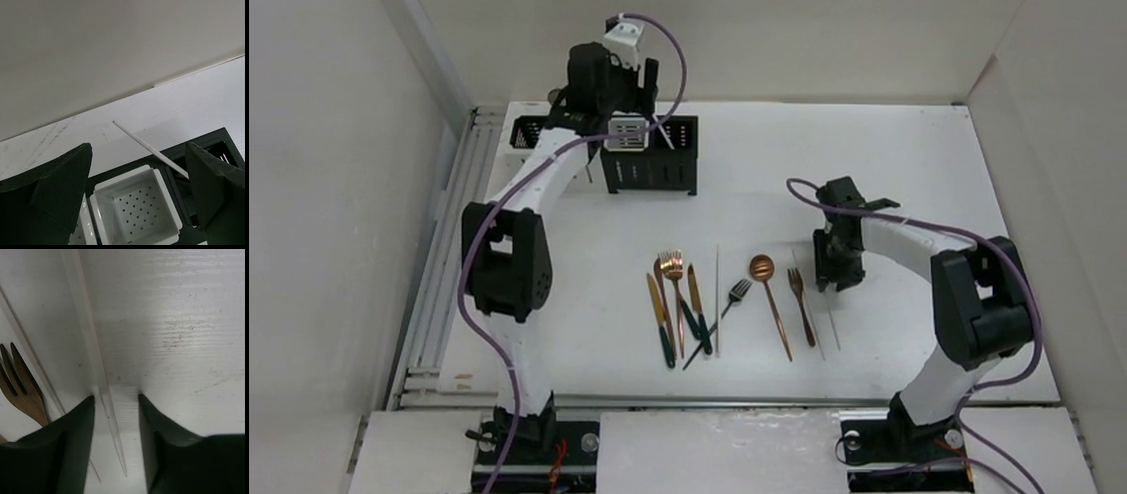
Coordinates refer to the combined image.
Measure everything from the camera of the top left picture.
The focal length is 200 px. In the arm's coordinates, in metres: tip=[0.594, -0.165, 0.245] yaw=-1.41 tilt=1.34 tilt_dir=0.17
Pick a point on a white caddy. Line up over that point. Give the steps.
White caddy: pixel (133, 212)
Going straight down, the gripper lands at: (143, 175)
Gap right in the picture ≈ -0.022 m
Gap up in the picture ≈ -0.036 m
Picture right, in the arm's axes = (cos(yaw), sin(yaw)) = (cos(-1.41), sin(-1.41)) = (0.160, -0.987)
Picture up, in the arm's axes = (-sin(yaw), cos(yaw)) = (0.987, 0.160)
Move = gap right × picture right + gap up × picture up = -0.022 × (0.160, -0.987) + (-0.036) × (0.987, 0.160) = (-0.039, 0.016) m
Target = tip + move = (0.594, -0.165) + (-0.039, 0.016) = (0.555, -0.149) m
Length of the move = √((-0.039)² + 0.016²) = 0.042 m
Lined up already (within 0.02 m)? 0.042 ≥ 0.02, so no
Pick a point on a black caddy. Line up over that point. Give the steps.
Black caddy: pixel (220, 145)
Going straight down, the gripper lands at: (143, 175)
Gap right in the picture ≈ 0.097 m
Gap up in the picture ≈ 0.036 m
Picture right, in the arm's axes = (cos(yaw), sin(yaw)) = (cos(-1.41), sin(-1.41)) = (0.160, -0.987)
Picture up, in the arm's axes = (-sin(yaw), cos(yaw)) = (0.987, 0.160)
Move = gap right × picture right + gap up × picture up = 0.097 × (0.160, -0.987) + 0.036 × (0.987, 0.160) = (0.051, -0.090) m
Target = tip + move = (0.594, -0.165) + (0.051, -0.090) = (0.645, -0.255) m
Length of the move = √(0.051² + (-0.090)²) = 0.103 m
Lined up already (within 0.02 m)? 0.103 ≥ 0.02, so no
